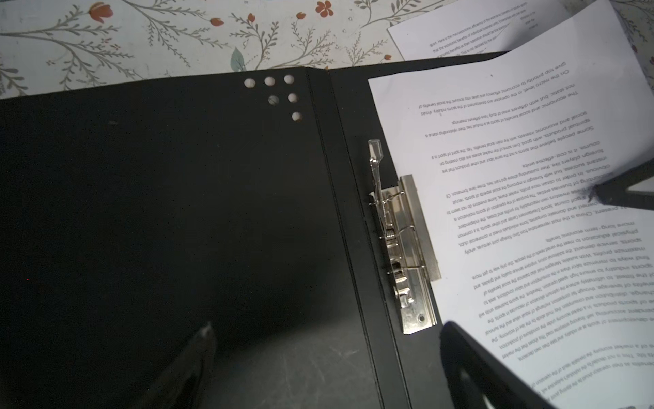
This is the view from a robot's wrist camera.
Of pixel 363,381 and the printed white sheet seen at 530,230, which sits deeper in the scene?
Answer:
The printed white sheet seen at 530,230
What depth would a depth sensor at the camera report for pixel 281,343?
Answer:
14.8 cm
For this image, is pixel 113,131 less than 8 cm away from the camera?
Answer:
No
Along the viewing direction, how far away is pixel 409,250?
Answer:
16.6 cm
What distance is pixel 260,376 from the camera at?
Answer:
14.3 cm
